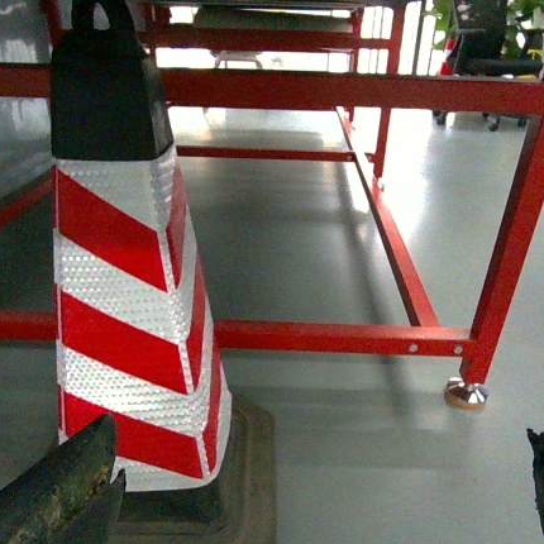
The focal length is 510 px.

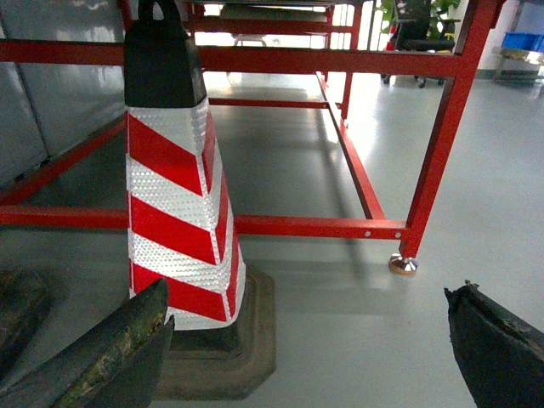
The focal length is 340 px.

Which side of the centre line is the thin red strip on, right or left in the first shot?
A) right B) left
B
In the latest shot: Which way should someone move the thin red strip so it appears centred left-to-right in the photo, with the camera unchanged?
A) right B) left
A
